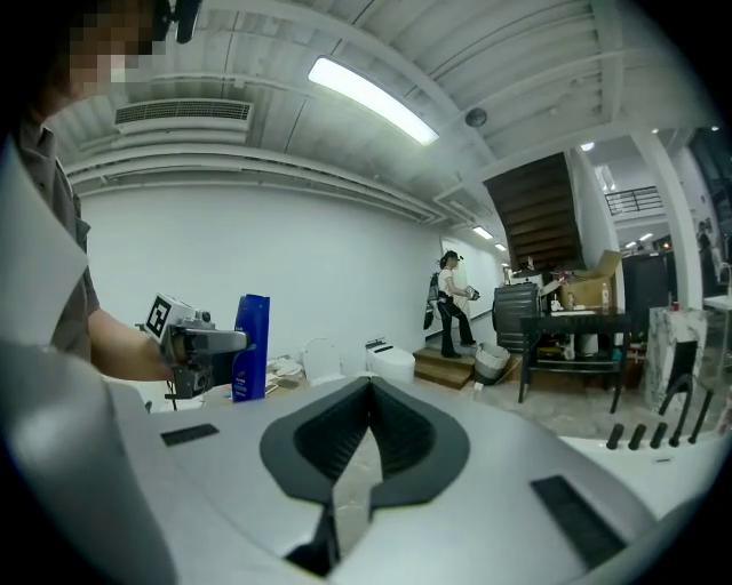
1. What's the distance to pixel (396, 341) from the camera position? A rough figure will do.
250 centimeters
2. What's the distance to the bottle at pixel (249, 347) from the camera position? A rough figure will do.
20 centimeters
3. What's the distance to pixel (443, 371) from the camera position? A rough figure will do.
205 centimeters
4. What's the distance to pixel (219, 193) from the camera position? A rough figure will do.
133 centimeters
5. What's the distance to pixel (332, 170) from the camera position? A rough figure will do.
157 centimeters
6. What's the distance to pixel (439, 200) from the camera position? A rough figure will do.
241 centimeters
